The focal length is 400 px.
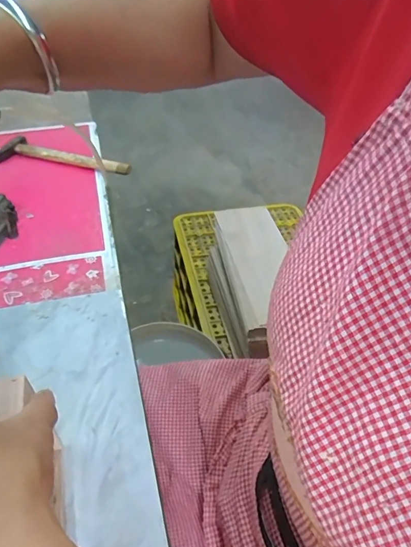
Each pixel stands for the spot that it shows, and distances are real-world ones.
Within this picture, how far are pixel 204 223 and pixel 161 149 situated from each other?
102.5 centimetres

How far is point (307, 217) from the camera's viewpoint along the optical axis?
0.819 feet

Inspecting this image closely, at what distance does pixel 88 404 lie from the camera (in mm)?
388

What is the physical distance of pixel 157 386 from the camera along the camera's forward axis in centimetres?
50.7

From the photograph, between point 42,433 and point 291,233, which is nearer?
point 42,433

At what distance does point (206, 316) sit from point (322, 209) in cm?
75.9

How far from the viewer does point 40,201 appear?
631mm

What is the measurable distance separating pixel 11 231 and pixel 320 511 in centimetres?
34.2

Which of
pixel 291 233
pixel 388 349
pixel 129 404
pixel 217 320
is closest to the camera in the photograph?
pixel 388 349

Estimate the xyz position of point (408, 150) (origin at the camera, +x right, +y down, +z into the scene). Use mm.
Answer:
(88, -54, 182)

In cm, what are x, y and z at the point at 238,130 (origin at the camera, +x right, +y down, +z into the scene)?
(18.8, -82.1, 235.2)

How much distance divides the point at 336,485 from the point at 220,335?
764 millimetres

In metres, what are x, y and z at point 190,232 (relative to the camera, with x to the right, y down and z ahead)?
(-0.045, -0.120, 1.198)

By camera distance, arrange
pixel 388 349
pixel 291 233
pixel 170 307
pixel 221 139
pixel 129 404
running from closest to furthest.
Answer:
pixel 388 349 < pixel 129 404 < pixel 291 233 < pixel 170 307 < pixel 221 139

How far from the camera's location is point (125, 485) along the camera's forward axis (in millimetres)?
336

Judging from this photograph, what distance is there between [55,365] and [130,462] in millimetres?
133

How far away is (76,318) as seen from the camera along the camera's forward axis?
46.0 cm

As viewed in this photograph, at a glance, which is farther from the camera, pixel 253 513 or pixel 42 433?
pixel 253 513

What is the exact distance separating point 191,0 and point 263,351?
21.29 inches

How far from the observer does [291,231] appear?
3.967 ft

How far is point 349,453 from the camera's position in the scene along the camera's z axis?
0.17m

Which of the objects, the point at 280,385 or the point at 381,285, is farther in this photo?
the point at 280,385

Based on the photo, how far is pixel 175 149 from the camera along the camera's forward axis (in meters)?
2.15
